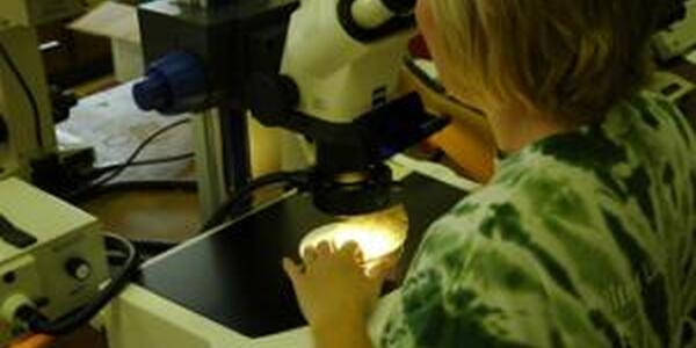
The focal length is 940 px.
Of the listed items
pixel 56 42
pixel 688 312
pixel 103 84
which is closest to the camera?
pixel 688 312

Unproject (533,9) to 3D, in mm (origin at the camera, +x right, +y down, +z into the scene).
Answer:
(127, -113, 646)

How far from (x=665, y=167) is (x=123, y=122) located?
4.60ft

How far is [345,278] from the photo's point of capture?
88 cm

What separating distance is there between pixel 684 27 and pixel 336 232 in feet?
4.23

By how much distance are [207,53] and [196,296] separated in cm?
31

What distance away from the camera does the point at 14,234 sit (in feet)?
3.67

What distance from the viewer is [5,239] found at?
3.64 feet

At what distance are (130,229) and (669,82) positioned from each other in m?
0.99

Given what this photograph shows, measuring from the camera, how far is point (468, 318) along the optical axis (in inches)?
25.4

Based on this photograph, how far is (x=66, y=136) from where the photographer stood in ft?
5.94

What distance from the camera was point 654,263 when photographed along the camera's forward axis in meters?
0.69

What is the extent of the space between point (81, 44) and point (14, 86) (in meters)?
1.98

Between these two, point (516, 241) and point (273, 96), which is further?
point (273, 96)

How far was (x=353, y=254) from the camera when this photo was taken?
0.90m

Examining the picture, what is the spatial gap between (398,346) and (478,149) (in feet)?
3.10

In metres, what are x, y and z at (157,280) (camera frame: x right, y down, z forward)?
(-0.24, 0.13, 1.17)

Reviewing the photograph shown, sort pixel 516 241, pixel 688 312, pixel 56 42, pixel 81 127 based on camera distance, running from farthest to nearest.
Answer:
pixel 56 42 > pixel 81 127 > pixel 688 312 > pixel 516 241

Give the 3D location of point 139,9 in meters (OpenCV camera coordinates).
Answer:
(-0.23, -0.18, 1.05)

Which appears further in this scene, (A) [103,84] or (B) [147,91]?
(A) [103,84]

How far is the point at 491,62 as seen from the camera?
2.24 feet

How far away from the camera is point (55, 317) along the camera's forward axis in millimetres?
1127

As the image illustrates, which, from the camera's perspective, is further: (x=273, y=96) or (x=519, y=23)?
(x=273, y=96)
